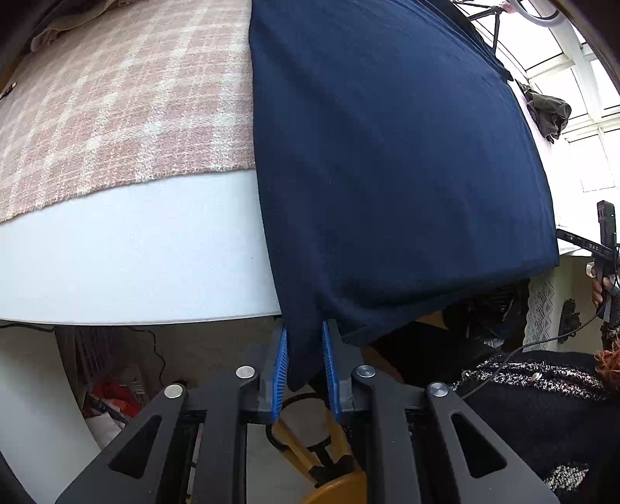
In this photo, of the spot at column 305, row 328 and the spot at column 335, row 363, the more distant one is the spot at column 305, row 328.
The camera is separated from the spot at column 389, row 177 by 0.112 meters.
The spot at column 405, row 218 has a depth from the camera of 0.113 meters.
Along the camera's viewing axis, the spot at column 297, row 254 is 0.109 meters out.
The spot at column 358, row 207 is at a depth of 0.112 meters.
